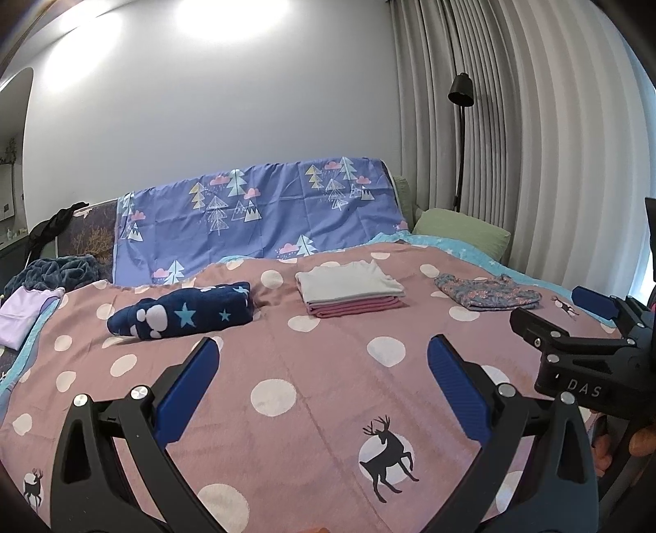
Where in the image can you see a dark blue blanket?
(53, 274)

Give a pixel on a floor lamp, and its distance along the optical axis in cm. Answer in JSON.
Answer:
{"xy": [461, 135], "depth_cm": 108.2}

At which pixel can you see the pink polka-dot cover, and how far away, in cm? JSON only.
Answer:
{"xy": [328, 369], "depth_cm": 34.7}

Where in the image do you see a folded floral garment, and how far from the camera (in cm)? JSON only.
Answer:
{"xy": [486, 291], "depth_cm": 49.5}

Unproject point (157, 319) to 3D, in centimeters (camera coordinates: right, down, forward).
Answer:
(-38.1, 12.1, 47.3)

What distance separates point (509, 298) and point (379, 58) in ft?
5.720

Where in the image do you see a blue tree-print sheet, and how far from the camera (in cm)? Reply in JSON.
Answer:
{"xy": [254, 221], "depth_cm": 111.4}

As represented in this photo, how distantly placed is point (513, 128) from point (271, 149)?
4.076 feet

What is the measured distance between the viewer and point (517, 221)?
3.040 feet

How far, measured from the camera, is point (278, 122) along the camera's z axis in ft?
4.033

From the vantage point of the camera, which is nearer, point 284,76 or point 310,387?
point 310,387

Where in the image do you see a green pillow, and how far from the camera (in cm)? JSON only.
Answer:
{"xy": [463, 234], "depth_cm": 102.1}

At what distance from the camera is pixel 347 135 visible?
4.577ft

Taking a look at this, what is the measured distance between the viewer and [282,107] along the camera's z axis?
1.214 metres

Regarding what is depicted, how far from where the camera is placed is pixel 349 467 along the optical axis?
0.202m

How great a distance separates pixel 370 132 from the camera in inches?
56.94

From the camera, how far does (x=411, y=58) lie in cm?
113.7

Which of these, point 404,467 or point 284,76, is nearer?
point 404,467

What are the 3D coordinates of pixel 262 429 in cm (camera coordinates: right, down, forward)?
(-7.6, 19.8, 25.3)

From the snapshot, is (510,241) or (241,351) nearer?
(241,351)

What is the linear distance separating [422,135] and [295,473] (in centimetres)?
169.3

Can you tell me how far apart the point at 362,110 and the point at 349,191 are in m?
0.628

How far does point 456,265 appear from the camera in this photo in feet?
2.555
